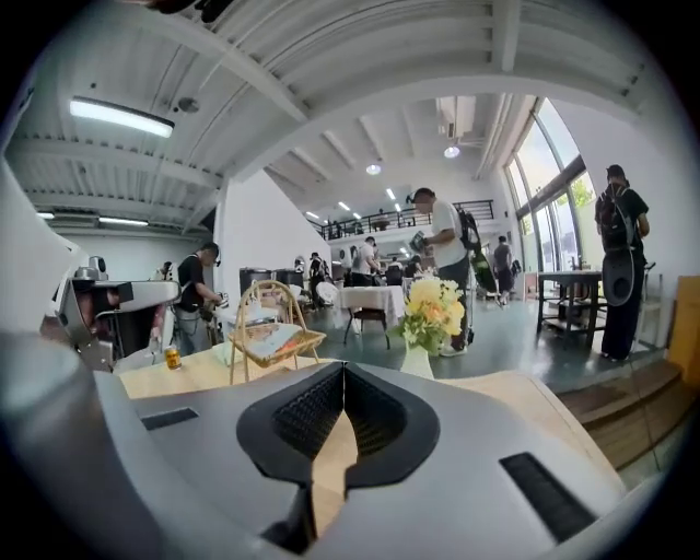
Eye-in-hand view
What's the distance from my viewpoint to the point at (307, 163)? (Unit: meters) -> 5.37
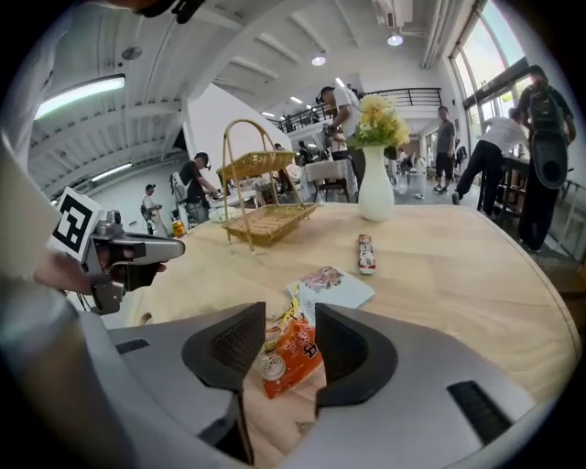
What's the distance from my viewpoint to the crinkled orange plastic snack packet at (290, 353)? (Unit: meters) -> 0.10
